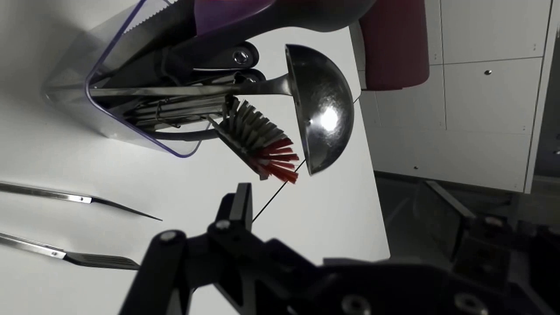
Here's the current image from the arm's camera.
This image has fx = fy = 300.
**Question:** Depth reading at the brush at x=260, y=146 (cm)? Roughly is fine. Don't use digits.
**Answer:** Twenty-four centimetres

**Question:** Checking: how far is the brush at x=260, y=146 from the spot at x=547, y=32 (cm)? Roughly is fine. Don't use digits.
**Answer:** One hundred forty-nine centimetres

**Question:** Range to the round bowl at x=323, y=110 (cm)? Roughly is fine. Don't use digits.
**Answer:** Seventeen centimetres

**Question:** What's the depth to the spot at x=188, y=246 (cm)? Roughly is fine. Don't use digits.
**Answer:** Eleven centimetres

**Question:** Relative to the camera, is the spot at x=289, y=15 nearer than the spot at x=470, y=300?
**Answer:** No

**Question:** Compute the depth of the spot at x=547, y=32 in camera coordinates. Answer in cm. Roughly is fine. Don't use digits.
**Answer:** One hundred sixteen centimetres

**Question:** Q: distance between the spot at x=20, y=42 and the round bowl at x=323, y=110 (cm)? Roughly is fine. Don't use digits.
**Answer:** Thirty-two centimetres

**Question:** Report the depth value at the spot at x=353, y=242. Answer in cm. Roughly is fine. Don't use digits.
**Answer:** Ninety-six centimetres

